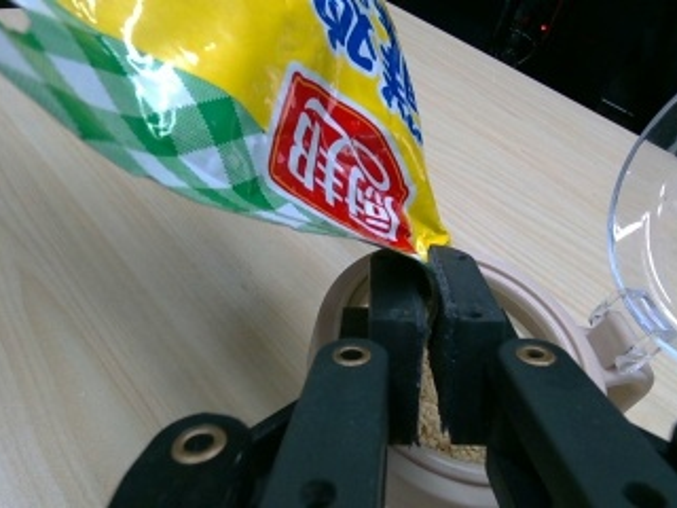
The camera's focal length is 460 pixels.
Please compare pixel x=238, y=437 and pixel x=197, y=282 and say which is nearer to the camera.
pixel x=238, y=437

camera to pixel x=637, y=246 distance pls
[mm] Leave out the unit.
125

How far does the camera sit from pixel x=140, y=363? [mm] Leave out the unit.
204

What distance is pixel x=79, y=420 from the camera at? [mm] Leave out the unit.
184

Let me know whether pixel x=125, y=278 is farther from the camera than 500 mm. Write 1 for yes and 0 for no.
0

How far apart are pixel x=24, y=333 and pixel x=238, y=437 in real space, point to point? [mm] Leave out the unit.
192

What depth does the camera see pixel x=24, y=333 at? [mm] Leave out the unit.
207

